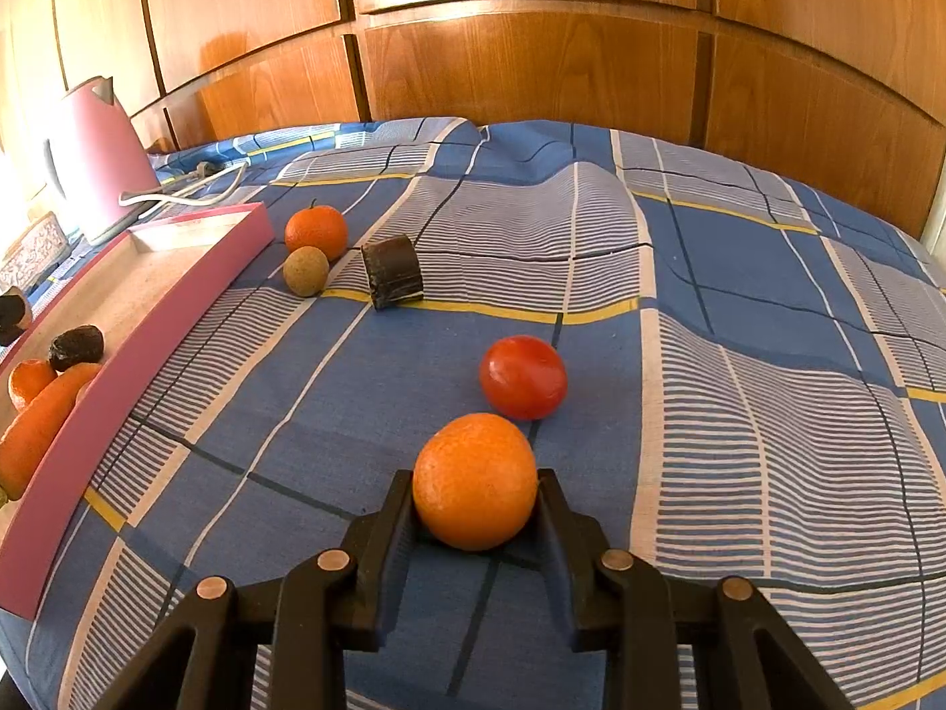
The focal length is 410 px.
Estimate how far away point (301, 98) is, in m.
0.409
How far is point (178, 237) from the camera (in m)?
0.271
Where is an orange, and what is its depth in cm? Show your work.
Location: (476, 474)
Edge pixels: (425, 524), (528, 442)
Size in pixels = √((528 − 425)² + (524 − 442)²) = 132 px
Physical size ≈ 3.4 cm
Distance from the camera = focal length × physical size / size in pixels = 410 × 3.4 / 132 = 10.6 cm
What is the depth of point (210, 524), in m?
0.113
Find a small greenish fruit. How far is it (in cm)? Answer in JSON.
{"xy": [305, 269], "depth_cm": 19.8}
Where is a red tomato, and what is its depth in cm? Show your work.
Location: (521, 372)
Edge pixels: (479, 377), (566, 377)
Size in pixels = 566 − 479 = 87 px
Physical size ≈ 2.9 cm
Distance from the camera = focal length × physical size / size in pixels = 410 × 2.9 / 87 = 13.7 cm
